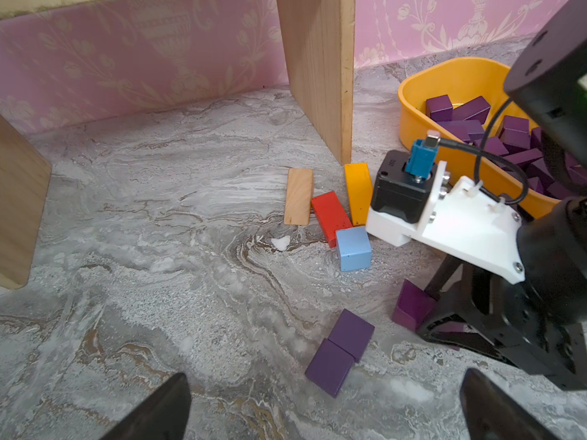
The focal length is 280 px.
To bring the yellow-orange storage bin at (x=464, y=78) to the middle of the view, should the image content be dragged left or right?
=> left
To retreat from the yellow-orange storage bin at (x=464, y=78), should a gripper at the image's centre head left or right in the picture?
=> left
